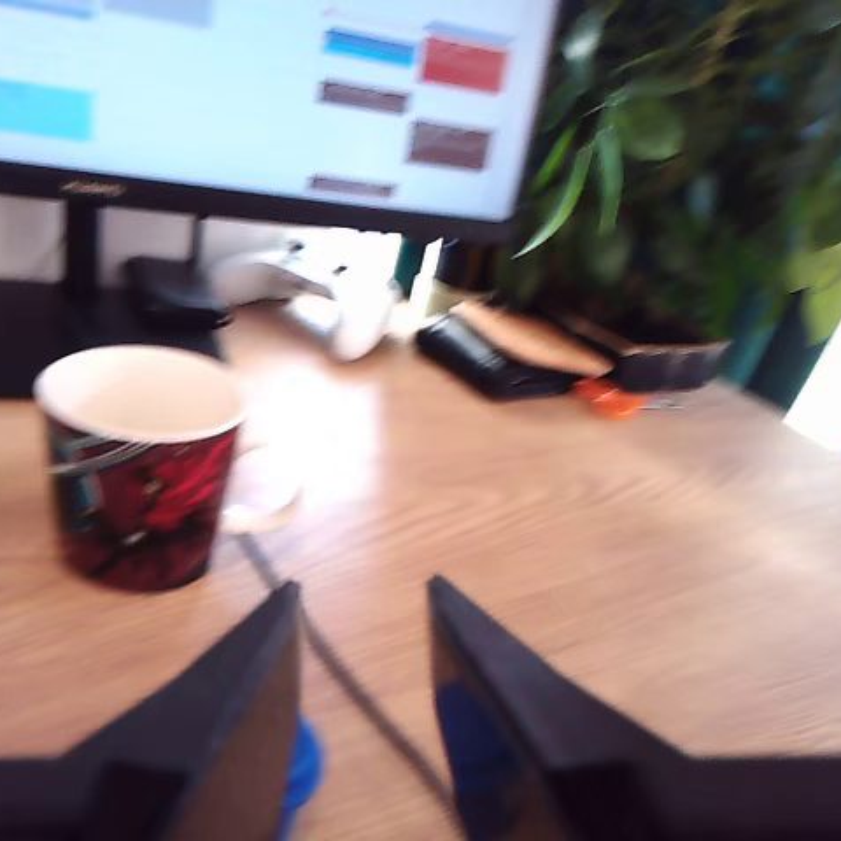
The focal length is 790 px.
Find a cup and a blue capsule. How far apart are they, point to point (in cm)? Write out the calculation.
Cup: pixel (144, 461), depth ≈ 28.5 cm
Blue capsule: pixel (305, 771), depth ≈ 21.6 cm
Difference across the image ≈ 10.1 cm
Depth difference = 28.5 − 21.6 = 6.9 cm
Total distance = √(difference across the image² + depth difference²) = √(10.1² + 6.9²) = 12.2 cm
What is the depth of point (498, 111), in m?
0.49
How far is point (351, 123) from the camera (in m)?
0.47
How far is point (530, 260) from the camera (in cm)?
63.2
